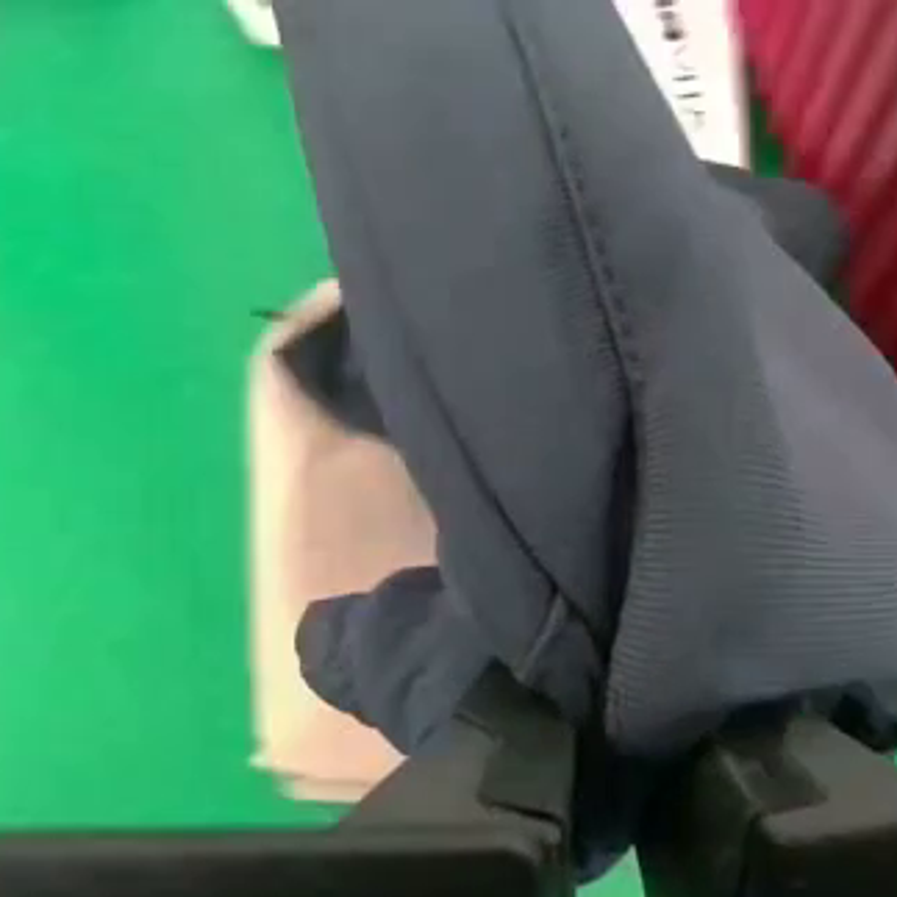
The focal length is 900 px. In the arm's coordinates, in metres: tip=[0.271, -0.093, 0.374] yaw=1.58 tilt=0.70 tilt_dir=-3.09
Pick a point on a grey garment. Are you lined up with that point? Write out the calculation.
Grey garment: at (731, 542)
Spot straight below the gripper: (580, 654)
Error right in the picture ≈ 0.012 m
Error up in the picture ≈ 0.005 m
Picture right, in the arm's axes = (cos(yaw), sin(yaw)) = (cos(1.58), sin(1.58)) = (-0.009, 1.000)
Picture up, in the arm's axes = (-sin(yaw), cos(yaw)) = (-1.000, -0.009)
Move = error right * picture right + error up * picture up = 0.012 * (-0.009, 1.000) + 0.005 * (-1.000, -0.009) = (-0.005, 0.012) m
Target = tip + move = (0.271, -0.093) + (-0.005, 0.012) = (0.266, -0.081) m
Distance to move = sqrt((-0.005)^2 + 0.012^2) = 0.013 m
Lined up (within 0.02 m)? 0.013 < 0.02, so yes
